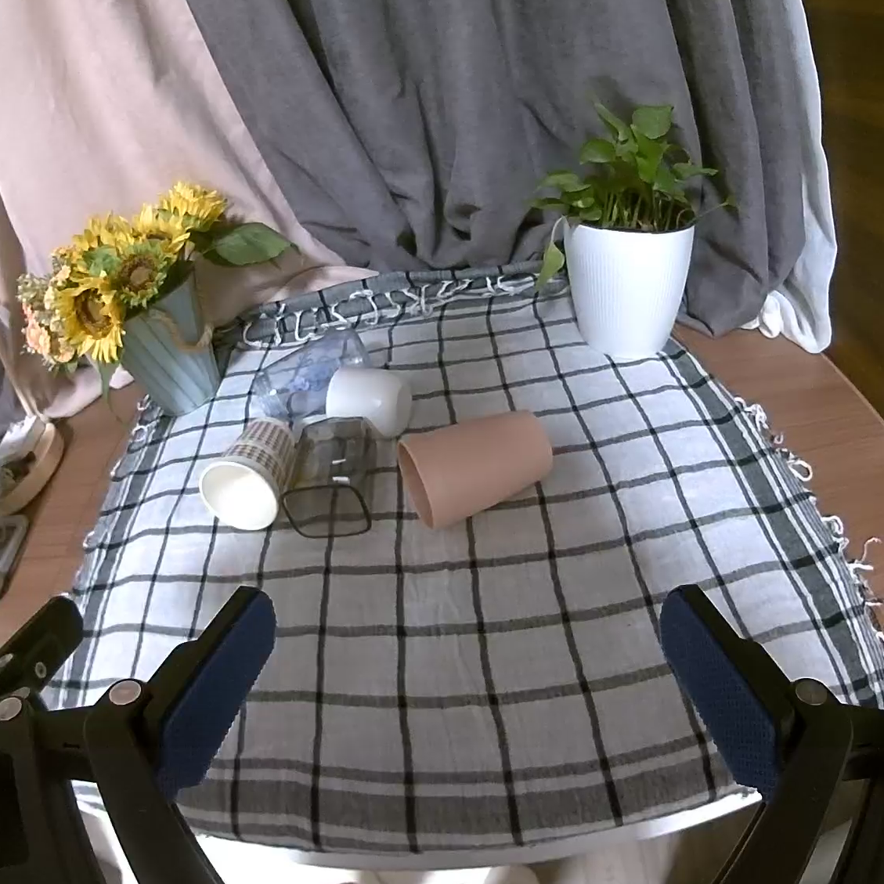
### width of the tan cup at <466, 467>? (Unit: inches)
I'd put it at 2.6 in.

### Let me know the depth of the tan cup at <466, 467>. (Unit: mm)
About 343 mm.

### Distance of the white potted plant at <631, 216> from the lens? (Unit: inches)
Maybe 17.4 in.

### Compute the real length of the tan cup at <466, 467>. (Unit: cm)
12.1 cm or so.

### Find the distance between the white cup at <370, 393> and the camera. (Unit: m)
It's 0.423 m away.

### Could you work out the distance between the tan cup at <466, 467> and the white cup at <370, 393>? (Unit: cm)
About 13.3 cm apart.

